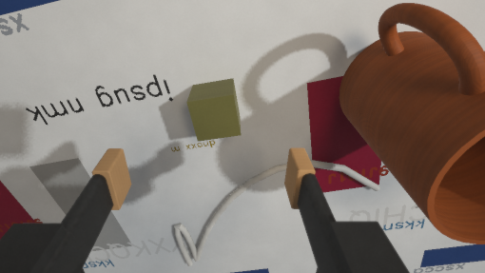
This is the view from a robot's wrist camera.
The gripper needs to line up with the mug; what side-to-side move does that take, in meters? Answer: 0.107 m right
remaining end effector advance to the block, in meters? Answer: 0.059 m
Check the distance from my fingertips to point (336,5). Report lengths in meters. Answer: 0.144 m
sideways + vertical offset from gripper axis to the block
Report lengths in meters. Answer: 0.002 m right, then 0.005 m up
